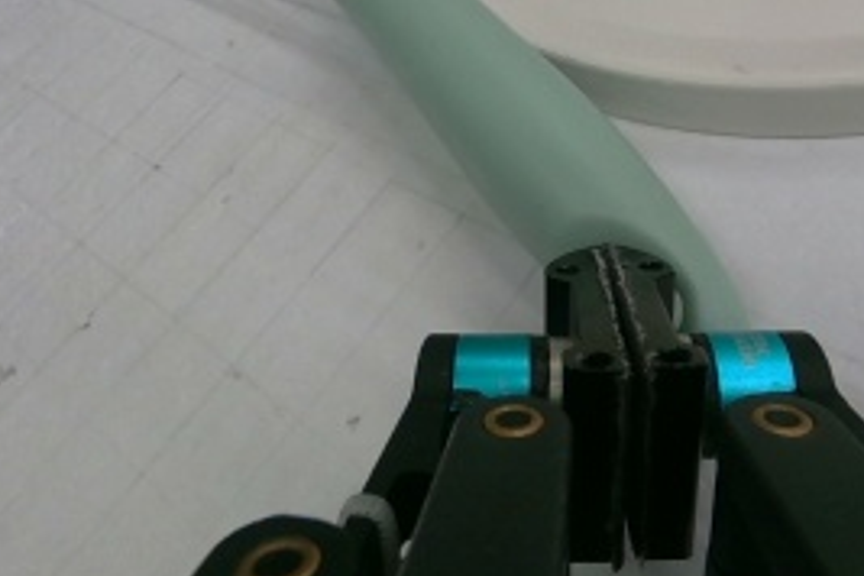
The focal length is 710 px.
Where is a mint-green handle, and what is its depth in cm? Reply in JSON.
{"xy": [561, 176], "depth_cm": 9.8}
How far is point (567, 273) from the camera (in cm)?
8.7
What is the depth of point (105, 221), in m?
0.158
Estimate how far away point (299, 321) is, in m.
0.131
